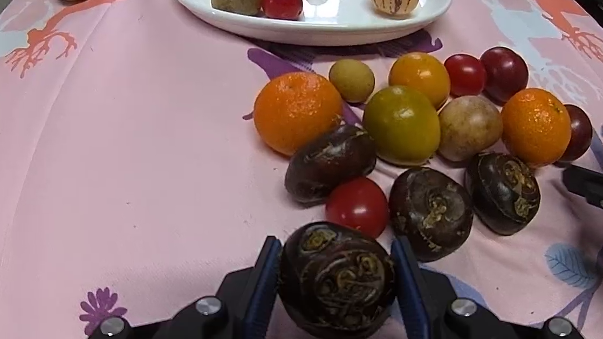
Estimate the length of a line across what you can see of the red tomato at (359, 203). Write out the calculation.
Actual size: about 2.6 cm
Edge pixels: (331, 193), (388, 214)
Size in the image = sqrt((388 - 331)^2 + (214 - 193)^2) = 61 px
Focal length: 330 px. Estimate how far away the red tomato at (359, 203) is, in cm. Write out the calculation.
Depth = focal length * actual size / size in the image = 330 * 2.6 / 61 = 14.1 cm
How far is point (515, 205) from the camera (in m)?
0.144
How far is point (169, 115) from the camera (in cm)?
18.0
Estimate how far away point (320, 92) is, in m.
0.160
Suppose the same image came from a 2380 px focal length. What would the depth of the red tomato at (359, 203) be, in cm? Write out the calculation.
Depth = focal length * actual size / size in the image = 2380 * 2.6 / 61 = 101.4 cm
